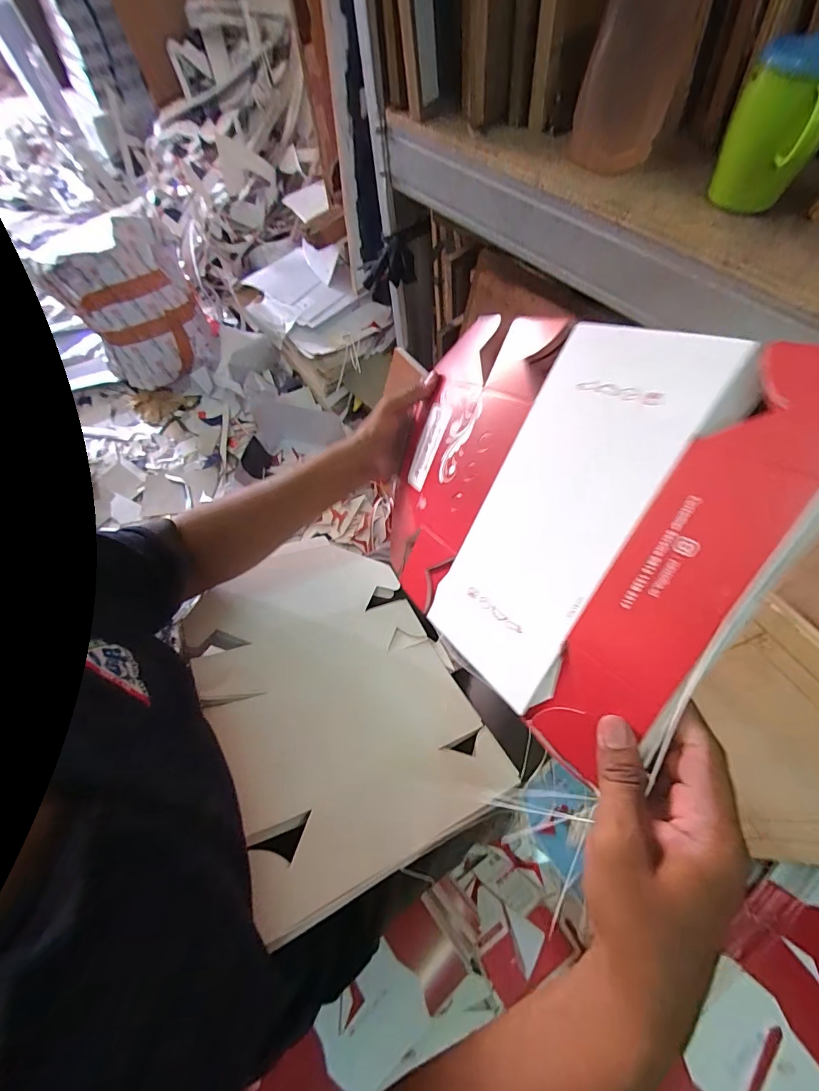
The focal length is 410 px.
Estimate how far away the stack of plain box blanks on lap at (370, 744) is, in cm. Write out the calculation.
Edge pixels: (224, 585), (404, 869)
Real size ≈ 37.5 cm
Size in the image = sqrt((404 - 224)^2 + (869 - 585)^2) = 336 px
Distance = focal length * real size / size in the image = 410 * 37.5 / 336 = 45.8 cm
